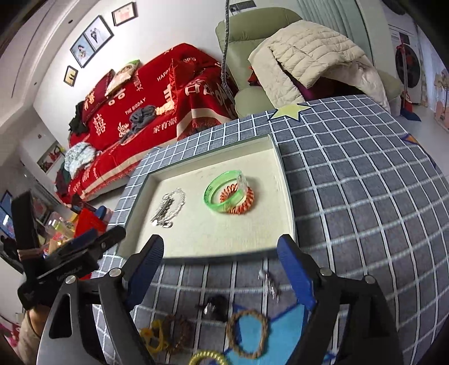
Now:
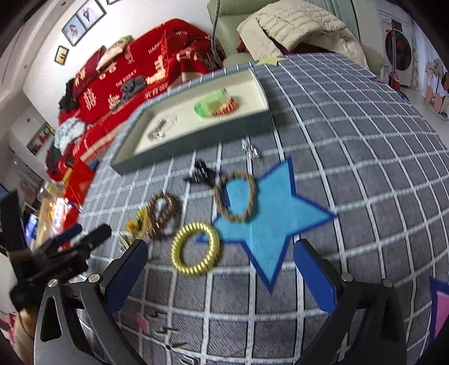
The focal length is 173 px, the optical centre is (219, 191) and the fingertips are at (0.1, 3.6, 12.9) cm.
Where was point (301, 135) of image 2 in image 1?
[325, 262]
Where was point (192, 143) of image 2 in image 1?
[203, 261]
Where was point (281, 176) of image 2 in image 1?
[294, 318]
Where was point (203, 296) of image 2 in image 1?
out of view
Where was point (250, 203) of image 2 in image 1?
[260, 347]
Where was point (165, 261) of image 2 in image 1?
out of view
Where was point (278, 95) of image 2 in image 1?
[303, 183]
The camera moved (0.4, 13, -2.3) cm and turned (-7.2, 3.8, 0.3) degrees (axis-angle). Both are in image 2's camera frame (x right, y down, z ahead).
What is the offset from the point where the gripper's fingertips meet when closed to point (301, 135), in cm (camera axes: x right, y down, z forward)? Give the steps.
In image 1: (325, 262)
Lens distortion: too large to triangulate
Estimated depth ≈ 19.4 cm
Right of the camera ≈ 10.4 cm
Down from the camera ≈ -7.1 cm
Offset = (right, down, depth) − fingertips = (10.4, -7.1, 19.4) − (0.1, 3.6, 12.9) = (10.3, -10.7, 6.5) cm
Between the fingers? no
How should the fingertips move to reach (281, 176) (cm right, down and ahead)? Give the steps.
In image 1: (294, 318)
Lens distortion: too large to triangulate
Estimated depth ≈ 17.4 cm
Right of the camera ≈ 6.4 cm
Down from the camera ≈ -1.6 cm
Offset = (right, down, depth) − fingertips = (6.4, -1.6, 17.4) − (0.1, 3.6, 12.9) = (6.3, -5.2, 4.5) cm
Between the fingers? no
